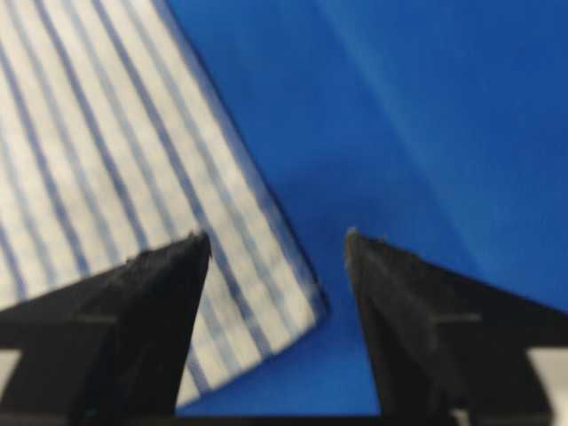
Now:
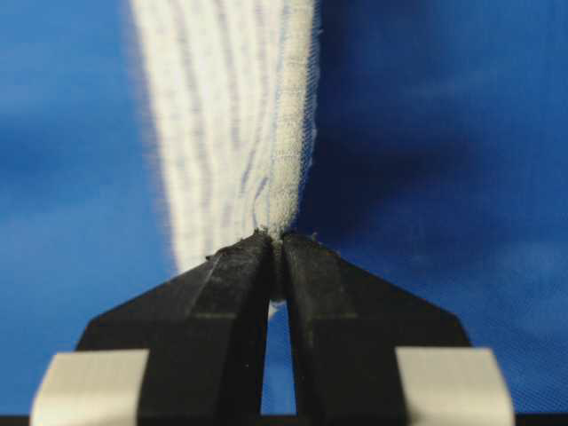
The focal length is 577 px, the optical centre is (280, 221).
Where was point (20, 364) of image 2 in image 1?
out of view
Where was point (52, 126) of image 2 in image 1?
out of view
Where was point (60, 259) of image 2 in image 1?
out of view
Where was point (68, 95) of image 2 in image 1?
out of view
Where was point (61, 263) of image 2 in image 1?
out of view
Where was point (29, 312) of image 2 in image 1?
out of view
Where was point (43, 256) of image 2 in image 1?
out of view
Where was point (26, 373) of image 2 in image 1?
out of view
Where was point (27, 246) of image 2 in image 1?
out of view
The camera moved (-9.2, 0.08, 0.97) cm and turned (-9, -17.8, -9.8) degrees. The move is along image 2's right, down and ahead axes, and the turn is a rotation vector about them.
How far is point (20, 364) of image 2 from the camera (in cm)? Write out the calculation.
In image 1: out of view, so can't triangulate
Depth by eye: about 29.1 cm
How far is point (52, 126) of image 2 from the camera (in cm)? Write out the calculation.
In image 1: out of view, so can't triangulate
Depth by eye: about 30.9 cm
